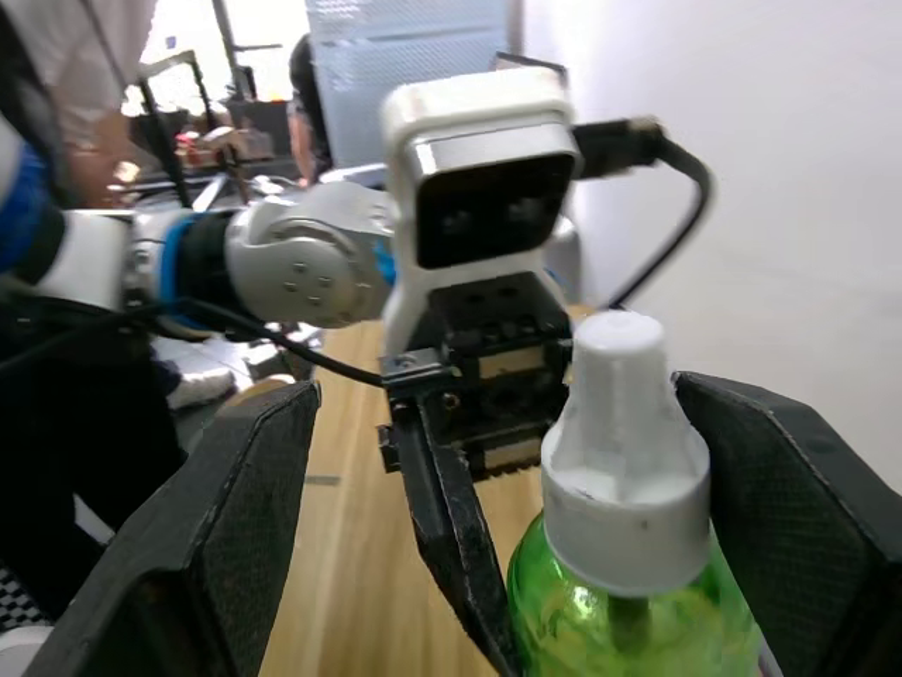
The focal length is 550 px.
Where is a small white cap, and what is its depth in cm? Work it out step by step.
Location: (625, 457)
Edges: (625, 312), (625, 595)
Apparent size = 595 - 312 = 283 px
Physical size ~ 4.3 cm
Depth = focal length * physical size / apparent size = 550 * 4.3 / 283 = 8.4 cm
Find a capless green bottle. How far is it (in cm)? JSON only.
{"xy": [625, 591], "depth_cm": 8.3}
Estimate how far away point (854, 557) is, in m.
0.06
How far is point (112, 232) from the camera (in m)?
0.25
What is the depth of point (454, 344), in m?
0.15
